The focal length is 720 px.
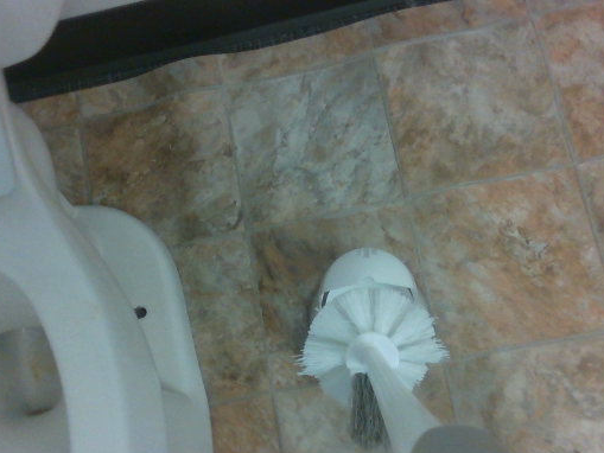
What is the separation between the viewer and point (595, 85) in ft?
3.019

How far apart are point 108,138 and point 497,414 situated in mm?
587

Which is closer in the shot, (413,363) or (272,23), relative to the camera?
(413,363)

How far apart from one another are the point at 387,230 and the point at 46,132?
465 mm

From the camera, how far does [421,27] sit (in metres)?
0.960

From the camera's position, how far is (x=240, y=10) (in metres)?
0.925

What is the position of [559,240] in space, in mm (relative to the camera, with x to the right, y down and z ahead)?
(303, 16, 865)

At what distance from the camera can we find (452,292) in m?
0.854

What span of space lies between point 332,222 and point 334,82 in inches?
7.49

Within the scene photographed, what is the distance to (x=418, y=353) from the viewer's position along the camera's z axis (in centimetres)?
73.4

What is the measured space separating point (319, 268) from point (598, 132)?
37.9 cm

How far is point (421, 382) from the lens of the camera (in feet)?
2.707

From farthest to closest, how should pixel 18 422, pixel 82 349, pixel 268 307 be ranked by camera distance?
pixel 268 307, pixel 18 422, pixel 82 349

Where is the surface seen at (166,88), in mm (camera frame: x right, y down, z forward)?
(-179, -183, 956)

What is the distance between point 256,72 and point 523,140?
13.76 inches

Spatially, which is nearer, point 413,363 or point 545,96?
point 413,363

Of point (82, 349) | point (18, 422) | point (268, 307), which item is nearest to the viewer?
point (82, 349)

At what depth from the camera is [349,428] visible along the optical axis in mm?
813

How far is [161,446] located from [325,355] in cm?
26.6

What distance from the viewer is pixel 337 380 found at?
74.0 cm

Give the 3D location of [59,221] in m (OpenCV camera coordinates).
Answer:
(-0.177, -0.004, 0.523)

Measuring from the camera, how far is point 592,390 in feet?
2.667

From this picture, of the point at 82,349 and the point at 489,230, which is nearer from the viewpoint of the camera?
the point at 82,349
